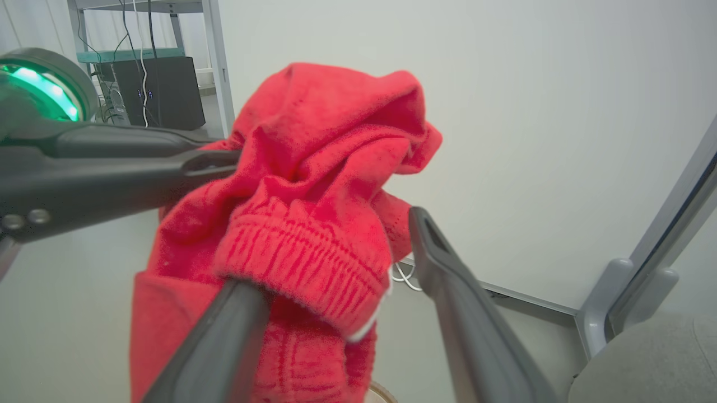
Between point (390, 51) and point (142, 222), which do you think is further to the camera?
point (142, 222)

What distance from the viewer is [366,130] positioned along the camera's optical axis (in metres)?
0.081

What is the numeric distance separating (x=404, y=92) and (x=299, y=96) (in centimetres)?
3.2

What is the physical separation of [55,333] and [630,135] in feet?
3.970

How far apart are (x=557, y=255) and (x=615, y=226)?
0.115m

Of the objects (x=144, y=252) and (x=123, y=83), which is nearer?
(x=144, y=252)

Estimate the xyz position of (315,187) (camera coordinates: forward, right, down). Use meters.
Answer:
(0.073, -0.011, -0.003)

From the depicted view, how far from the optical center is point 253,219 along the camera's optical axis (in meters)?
0.064

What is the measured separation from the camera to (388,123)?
9.0cm

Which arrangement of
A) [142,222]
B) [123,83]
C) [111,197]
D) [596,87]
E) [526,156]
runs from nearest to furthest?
1. [111,197]
2. [596,87]
3. [526,156]
4. [142,222]
5. [123,83]

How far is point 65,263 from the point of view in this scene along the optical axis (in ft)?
2.497

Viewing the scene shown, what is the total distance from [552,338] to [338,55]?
2.622ft

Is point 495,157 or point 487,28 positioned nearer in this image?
point 487,28

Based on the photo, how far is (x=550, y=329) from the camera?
2.107 feet

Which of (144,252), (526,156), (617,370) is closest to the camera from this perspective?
(617,370)

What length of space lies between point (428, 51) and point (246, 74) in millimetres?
445

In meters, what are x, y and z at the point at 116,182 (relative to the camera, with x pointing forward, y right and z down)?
(0.068, -0.061, -0.004)

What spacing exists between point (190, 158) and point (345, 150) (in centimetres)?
4.6

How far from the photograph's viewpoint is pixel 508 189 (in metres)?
0.544

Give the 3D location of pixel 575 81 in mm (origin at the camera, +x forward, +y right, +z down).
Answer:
(427, 352, -190)

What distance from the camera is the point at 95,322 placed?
23.90 inches

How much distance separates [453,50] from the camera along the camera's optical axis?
47.9cm

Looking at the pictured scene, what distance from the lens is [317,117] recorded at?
0.244ft
